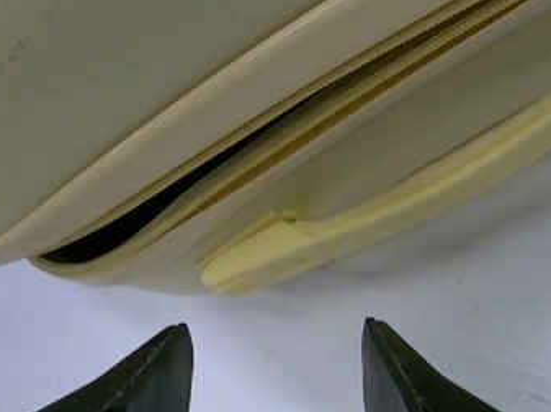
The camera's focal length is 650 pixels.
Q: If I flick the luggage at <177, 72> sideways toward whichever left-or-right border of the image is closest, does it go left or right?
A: left
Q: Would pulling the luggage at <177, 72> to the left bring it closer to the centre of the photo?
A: no
